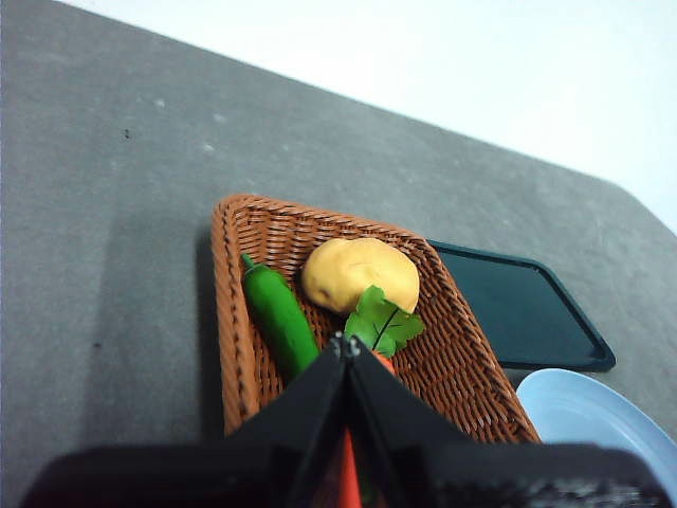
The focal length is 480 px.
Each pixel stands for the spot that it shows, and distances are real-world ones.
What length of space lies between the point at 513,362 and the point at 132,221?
1.160ft

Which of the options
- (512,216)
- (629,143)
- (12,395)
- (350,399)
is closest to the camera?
(350,399)

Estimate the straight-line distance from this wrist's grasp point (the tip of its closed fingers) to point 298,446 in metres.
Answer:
0.056

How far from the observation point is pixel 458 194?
695mm

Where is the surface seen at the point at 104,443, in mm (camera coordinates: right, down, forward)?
(-127, 100, 254)

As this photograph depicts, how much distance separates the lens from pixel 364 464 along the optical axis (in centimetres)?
9.9

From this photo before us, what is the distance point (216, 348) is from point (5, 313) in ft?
0.403

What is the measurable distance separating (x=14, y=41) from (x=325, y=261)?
0.421m

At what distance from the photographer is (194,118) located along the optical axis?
53.5cm

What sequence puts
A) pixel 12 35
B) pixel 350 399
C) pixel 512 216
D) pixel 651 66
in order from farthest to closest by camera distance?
pixel 651 66, pixel 512 216, pixel 12 35, pixel 350 399

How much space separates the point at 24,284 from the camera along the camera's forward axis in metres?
0.301

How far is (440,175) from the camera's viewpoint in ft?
2.356

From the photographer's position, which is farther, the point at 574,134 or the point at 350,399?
the point at 574,134

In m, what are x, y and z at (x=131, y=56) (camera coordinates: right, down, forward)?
(-0.257, -0.237, 0.578)

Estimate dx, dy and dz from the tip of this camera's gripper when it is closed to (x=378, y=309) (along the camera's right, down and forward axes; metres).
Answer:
(0.021, 0.010, 0.190)

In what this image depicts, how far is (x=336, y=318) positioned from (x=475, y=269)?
0.236m

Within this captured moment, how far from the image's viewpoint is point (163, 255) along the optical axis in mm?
367

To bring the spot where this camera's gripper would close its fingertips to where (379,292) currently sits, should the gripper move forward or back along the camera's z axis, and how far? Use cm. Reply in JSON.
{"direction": "forward", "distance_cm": 19.2}

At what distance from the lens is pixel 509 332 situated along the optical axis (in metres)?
0.482

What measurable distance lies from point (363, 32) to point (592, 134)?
562mm

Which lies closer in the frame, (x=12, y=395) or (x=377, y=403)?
(x=377, y=403)

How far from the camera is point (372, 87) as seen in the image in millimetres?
802

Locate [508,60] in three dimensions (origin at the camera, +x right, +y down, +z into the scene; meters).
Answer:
(0.278, -0.333, 0.829)

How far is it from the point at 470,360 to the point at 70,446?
0.254 metres

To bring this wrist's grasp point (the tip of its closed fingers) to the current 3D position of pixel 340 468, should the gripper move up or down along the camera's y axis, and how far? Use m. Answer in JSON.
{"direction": "down", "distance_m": 0.023}

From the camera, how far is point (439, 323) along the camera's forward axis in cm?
37.8

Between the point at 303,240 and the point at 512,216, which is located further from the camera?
the point at 512,216
